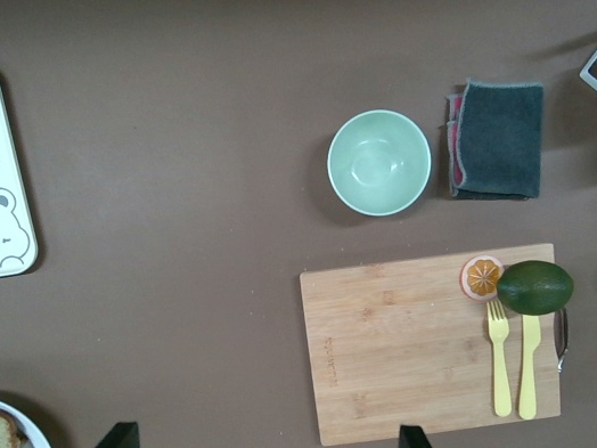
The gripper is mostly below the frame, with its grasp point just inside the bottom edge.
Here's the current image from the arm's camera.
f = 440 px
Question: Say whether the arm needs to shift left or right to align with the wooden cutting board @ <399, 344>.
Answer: Right

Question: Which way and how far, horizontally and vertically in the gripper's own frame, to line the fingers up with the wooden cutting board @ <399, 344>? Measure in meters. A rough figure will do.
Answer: 0.14 meters right, 0.08 meters down

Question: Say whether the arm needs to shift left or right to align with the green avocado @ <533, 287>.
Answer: Right

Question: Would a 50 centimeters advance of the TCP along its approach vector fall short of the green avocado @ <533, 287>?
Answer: Nope

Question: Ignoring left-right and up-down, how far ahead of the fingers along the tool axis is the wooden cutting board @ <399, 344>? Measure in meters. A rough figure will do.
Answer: 0.41 meters

